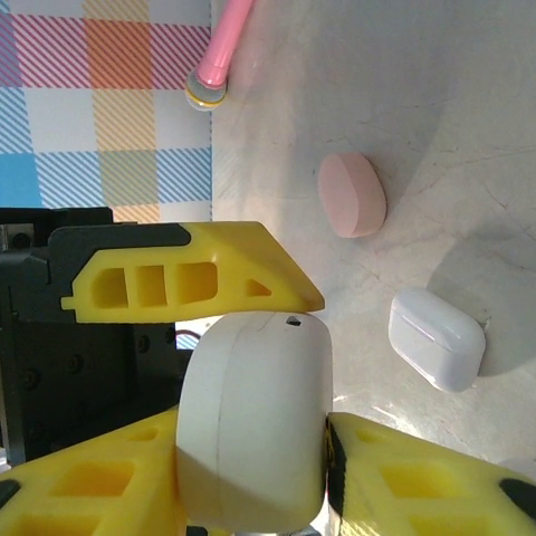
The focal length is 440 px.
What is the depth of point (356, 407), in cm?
34.5
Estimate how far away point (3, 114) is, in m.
0.593
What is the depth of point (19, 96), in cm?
59.2
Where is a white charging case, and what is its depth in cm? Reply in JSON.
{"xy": [256, 395], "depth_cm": 7.6}
